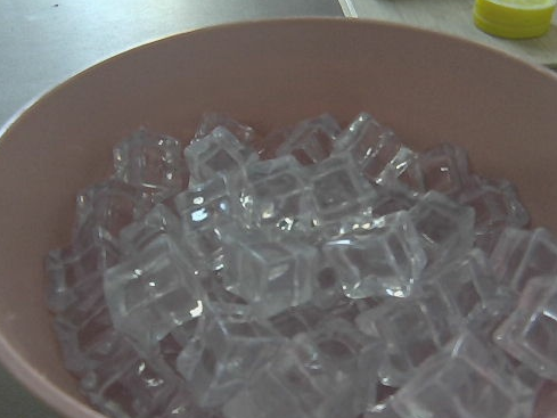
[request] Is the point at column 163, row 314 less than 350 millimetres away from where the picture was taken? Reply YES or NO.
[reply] YES
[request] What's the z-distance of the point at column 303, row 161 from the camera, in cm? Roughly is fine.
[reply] It's about 23 centimetres away.
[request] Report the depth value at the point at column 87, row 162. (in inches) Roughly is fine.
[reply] I'd say 8 inches.
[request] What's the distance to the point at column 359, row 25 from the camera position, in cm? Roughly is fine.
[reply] The point at column 359, row 25 sits about 23 centimetres away.
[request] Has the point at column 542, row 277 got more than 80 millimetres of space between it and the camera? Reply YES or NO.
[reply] YES
